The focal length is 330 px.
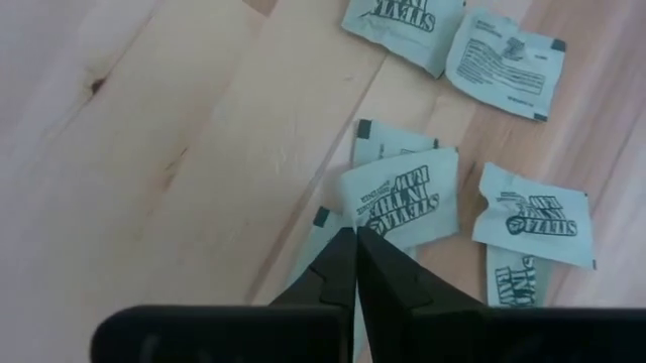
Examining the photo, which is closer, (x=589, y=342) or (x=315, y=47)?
(x=589, y=342)

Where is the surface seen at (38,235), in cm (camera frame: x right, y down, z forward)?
(-8.7, 1.6, 9.9)

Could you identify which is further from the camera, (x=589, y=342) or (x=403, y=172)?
(x=403, y=172)

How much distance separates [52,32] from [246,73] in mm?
58

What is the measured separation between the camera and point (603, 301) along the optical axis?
151 mm

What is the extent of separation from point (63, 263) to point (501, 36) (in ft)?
0.57

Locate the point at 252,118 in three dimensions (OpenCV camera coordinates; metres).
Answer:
(-0.024, -0.022, 0.112)

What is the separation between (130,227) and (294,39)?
0.274 ft

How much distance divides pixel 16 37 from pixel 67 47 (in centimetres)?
1.3

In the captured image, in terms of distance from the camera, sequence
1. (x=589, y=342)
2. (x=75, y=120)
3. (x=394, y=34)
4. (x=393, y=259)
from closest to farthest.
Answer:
(x=589, y=342) < (x=393, y=259) < (x=75, y=120) < (x=394, y=34)

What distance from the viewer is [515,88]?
0.13 meters

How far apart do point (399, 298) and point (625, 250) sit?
157 millimetres

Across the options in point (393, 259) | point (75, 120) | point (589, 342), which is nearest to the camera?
point (589, 342)

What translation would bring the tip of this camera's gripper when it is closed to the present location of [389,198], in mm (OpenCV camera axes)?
(13, -13, 11)

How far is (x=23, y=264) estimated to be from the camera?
0.322 ft

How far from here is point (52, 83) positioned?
0.10 m

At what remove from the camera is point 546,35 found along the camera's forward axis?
5.50 inches

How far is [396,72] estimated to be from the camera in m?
0.12

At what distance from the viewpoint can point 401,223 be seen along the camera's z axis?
4.79 inches

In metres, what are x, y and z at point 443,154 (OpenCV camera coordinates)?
(0.046, -0.011, 0.125)

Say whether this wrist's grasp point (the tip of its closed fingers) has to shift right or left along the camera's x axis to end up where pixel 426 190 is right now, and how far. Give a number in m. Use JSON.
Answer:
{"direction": "right", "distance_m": 0.028}

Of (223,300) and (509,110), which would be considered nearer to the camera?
(223,300)

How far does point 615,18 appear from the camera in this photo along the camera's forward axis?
148mm

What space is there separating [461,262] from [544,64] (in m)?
0.09

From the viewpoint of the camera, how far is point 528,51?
0.440ft

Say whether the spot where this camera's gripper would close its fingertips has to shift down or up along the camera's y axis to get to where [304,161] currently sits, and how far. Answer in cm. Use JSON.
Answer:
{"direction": "up", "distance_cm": 2.6}

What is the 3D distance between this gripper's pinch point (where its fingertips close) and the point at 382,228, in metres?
0.01
